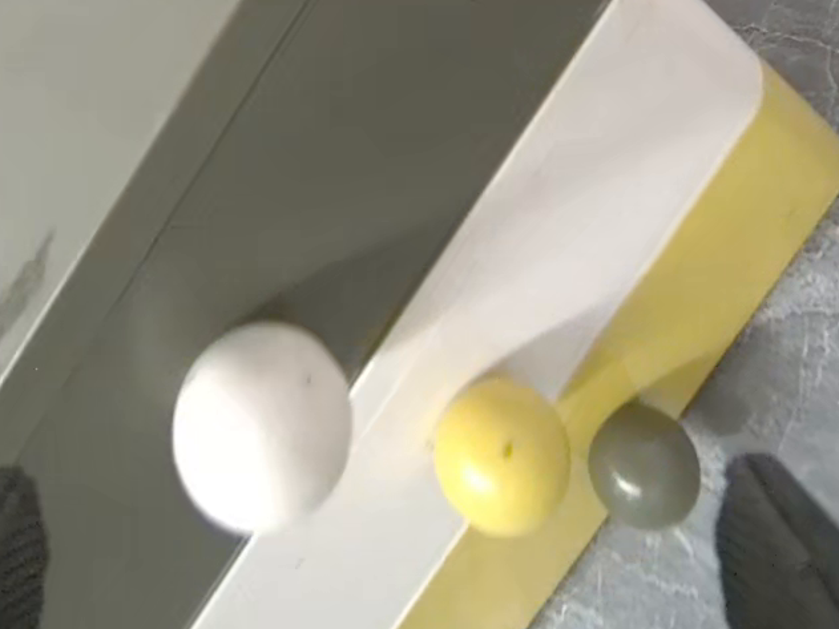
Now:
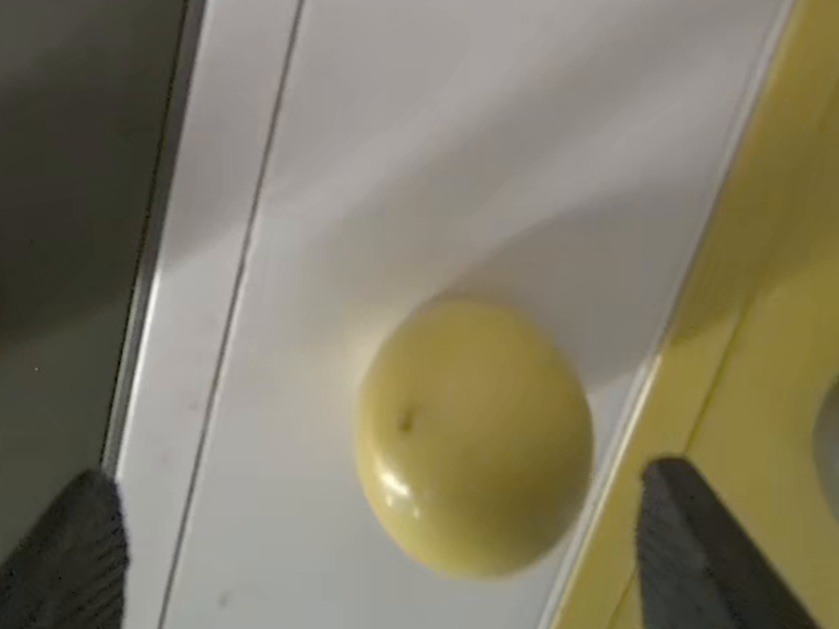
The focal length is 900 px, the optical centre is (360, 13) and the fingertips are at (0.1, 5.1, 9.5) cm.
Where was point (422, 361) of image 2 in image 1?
[506, 416]
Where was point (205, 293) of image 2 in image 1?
[392, 369]
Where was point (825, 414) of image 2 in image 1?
[598, 437]
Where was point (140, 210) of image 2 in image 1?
[374, 330]
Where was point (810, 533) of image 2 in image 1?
[579, 502]
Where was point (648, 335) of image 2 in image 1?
[550, 397]
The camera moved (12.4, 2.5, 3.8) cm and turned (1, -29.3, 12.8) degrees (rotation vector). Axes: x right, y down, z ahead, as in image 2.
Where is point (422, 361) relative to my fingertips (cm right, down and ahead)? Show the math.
In image 1: (506, 416)
Lens distortion: small
Without the rotation = (506, 416) rotated by (-1, 29.3, -12.8) degrees = (1208, 441)
Shift in x = 1208 - 422 = 786 px
Pixels from centre = 1208 - 360 = 848 px
Depth = (focal length * move right - pixels from centre * move ahead) / shift = (900 * 12.4 - 848 * 3.8) / 786 = (11160 - 3222.4) / 786 = 7937.6 / 786 = 10.1 cm
Right of the camera: about 0.7 cm
Down from the camera: about 3.7 cm
From the fingertips = (right, down, depth) - fingertips = (0.7, 3.7, 10.1) - (0.1, 5.1, 9.5) = (0.6, -1.4, 0.6) cm
Between the fingers? maybe
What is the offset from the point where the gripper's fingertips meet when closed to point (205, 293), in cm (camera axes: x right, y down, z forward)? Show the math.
In image 1: (392, 369)
Lens distortion: small
Without the rotation = (392, 369) rotated by (-1, 29.3, -12.8) degrees = (1013, 382)
Shift in x = 1013 - 205 = 808 px
Pixels from centre = 1013 - 360 = 653 px
Depth = (focal length * move right - pixels from centre * move ahead) / shift = (900 * 12.4 - 653 * 3.8) / 808 = (11160 - 2481.4) / 808 = 8678.6 / 808 = 10.7 cm
Right of the camera: about -1.9 cm
Down from the camera: about 3.1 cm
From the fingertips = (right, down, depth) - fingertips = (-1.9, 3.1, 10.7) - (0.1, 5.1, 9.5) = (-2.0, -2.0, 1.2) cm
Between the fingers? no
